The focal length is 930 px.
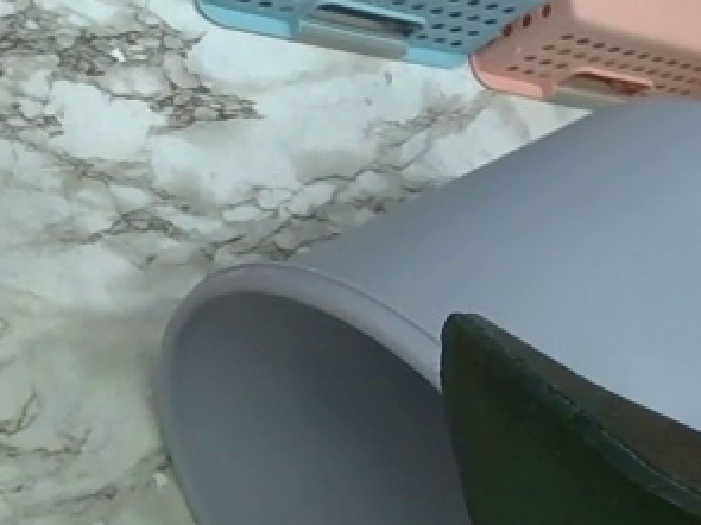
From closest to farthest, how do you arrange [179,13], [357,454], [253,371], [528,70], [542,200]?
1. [542,200]
2. [253,371]
3. [357,454]
4. [179,13]
5. [528,70]

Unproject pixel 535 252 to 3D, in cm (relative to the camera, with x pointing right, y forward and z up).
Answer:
(6.3, 33.3, 0.4)

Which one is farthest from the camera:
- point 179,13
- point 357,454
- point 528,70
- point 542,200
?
point 528,70

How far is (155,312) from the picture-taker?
1.556 feet

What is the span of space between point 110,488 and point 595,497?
0.38 meters

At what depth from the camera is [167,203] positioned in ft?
1.61

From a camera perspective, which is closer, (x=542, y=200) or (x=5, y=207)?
(x=542, y=200)

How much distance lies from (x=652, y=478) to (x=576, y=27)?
0.55 m

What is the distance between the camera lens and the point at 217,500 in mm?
452

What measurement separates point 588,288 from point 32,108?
0.28m

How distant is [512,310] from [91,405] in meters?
0.23

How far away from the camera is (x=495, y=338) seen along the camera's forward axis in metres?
0.13

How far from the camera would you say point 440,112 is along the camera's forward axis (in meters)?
0.62

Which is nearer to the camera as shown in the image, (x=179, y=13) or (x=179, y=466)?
(x=179, y=466)

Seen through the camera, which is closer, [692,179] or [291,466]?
[692,179]

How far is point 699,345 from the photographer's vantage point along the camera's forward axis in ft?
1.06

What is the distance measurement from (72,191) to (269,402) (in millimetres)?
145

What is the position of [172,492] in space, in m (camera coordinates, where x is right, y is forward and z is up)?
(-0.089, 0.462, -0.115)

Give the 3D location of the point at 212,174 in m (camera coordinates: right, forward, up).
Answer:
(-0.076, 0.509, 0.049)

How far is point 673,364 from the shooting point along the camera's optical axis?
0.32 meters

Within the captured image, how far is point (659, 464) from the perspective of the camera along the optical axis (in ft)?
0.30

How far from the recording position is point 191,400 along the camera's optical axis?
42.5 centimetres

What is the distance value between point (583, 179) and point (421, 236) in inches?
2.90
